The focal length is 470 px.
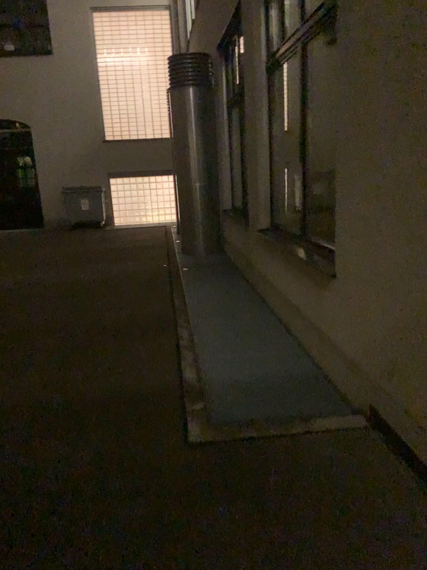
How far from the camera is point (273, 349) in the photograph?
13.4ft

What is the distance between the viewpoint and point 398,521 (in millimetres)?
2051

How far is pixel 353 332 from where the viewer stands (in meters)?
2.95

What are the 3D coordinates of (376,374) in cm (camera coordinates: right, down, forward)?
(93, 54, 267)

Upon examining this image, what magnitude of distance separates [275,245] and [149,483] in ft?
9.70

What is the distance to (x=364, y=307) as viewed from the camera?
276 centimetres

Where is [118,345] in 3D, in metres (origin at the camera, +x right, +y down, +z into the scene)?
(-0.89, 0.62, 4.44)

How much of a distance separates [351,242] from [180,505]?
5.83ft

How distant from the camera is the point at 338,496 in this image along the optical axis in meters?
2.25

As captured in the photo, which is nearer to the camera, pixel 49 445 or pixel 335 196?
pixel 49 445

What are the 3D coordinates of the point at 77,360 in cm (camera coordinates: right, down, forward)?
(-119, 72, 416)

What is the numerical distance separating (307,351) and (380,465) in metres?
1.55

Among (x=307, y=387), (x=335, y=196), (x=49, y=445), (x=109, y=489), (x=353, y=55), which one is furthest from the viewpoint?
(x=307, y=387)

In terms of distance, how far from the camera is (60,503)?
236cm

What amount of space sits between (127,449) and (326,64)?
153 inches

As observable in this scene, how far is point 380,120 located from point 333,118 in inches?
83.0

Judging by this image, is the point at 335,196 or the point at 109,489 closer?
the point at 109,489

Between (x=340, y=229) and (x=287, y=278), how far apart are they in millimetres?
1424

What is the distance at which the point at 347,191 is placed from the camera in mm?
2916

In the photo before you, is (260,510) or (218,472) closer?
(260,510)

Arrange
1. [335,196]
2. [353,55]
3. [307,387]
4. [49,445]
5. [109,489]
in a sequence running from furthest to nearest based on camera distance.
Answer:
[307,387] → [335,196] → [49,445] → [353,55] → [109,489]

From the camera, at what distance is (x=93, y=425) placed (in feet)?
10.0

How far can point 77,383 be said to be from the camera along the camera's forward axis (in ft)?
12.2
